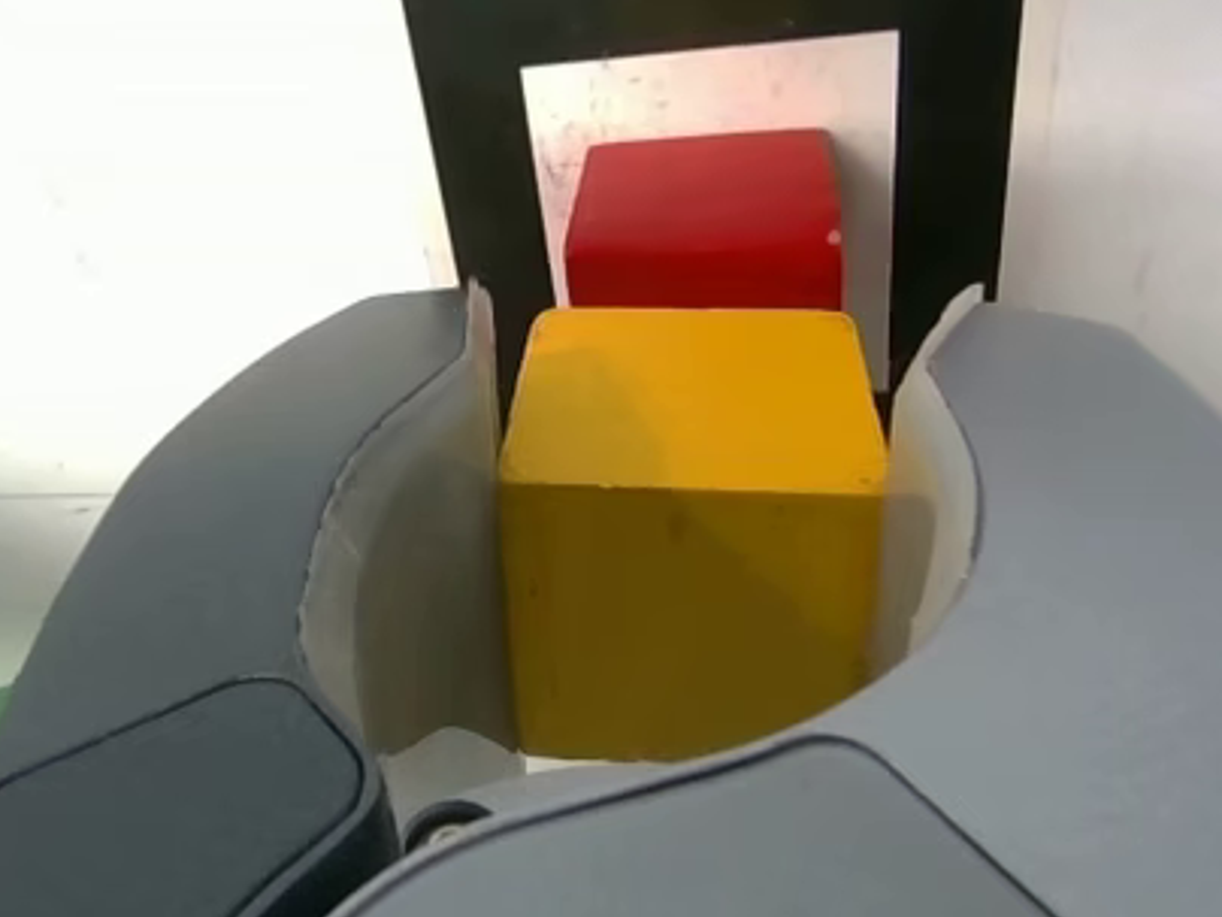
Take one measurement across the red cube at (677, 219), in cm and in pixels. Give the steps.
True size ≈ 4.0 cm
Edges: (570, 219), (842, 219)
Size in the image = 842 - 570 = 272 px
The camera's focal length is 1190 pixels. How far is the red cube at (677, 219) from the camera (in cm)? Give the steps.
Depth = focal length × true size / size in the image = 1190 × 4.0 / 272 = 17.5 cm
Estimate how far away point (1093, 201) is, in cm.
19.8
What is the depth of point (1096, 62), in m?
0.184
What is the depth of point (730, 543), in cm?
11.6
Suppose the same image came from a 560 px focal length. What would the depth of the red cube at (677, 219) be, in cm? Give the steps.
Depth = focal length × true size / size in the image = 560 × 4.0 / 272 = 8.2 cm
